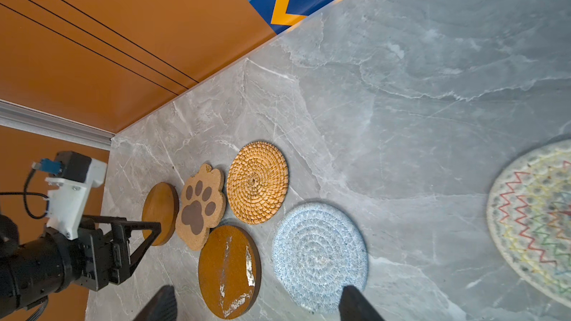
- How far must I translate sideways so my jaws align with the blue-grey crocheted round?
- About 6.4 cm right, I think.
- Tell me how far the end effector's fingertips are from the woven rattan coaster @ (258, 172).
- 24.1 cm from the fingertips.
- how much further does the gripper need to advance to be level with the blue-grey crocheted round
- That'd be 13.0 cm.
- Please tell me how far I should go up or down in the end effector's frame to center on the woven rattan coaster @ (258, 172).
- The gripper should go 7.6 cm down.
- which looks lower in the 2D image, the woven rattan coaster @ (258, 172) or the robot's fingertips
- The robot's fingertips are lower in the 2D image.
